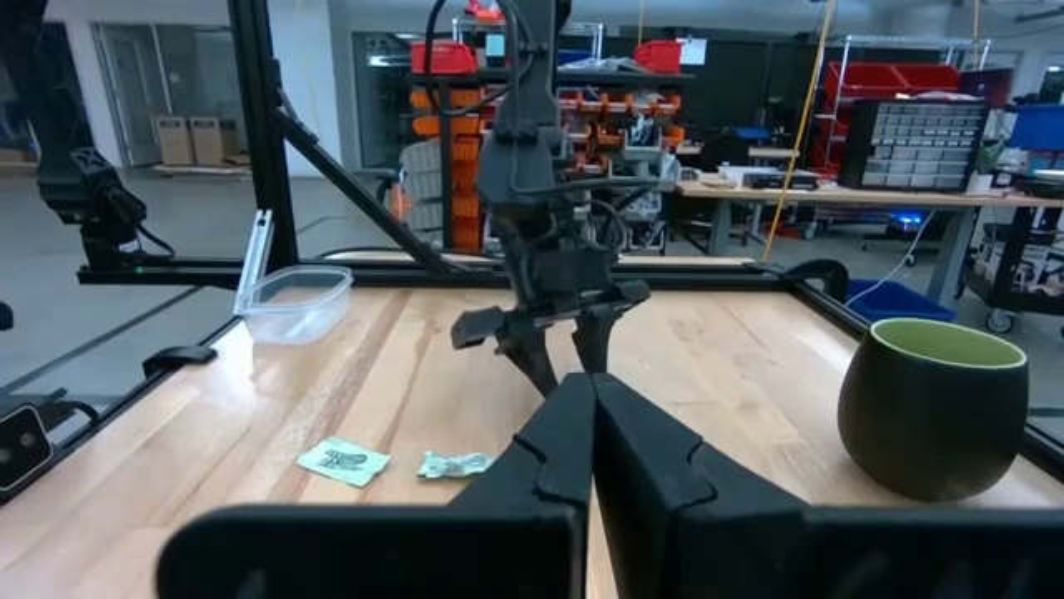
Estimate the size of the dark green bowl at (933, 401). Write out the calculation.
Real size ~ 12.4 cm
Edges: (915, 497), (949, 324)
Size in the image = sqrt((949 - 915)**2 + (497 - 324)**2) = 176 px
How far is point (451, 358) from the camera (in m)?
0.550
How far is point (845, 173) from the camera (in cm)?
231.2
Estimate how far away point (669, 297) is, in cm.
75.0
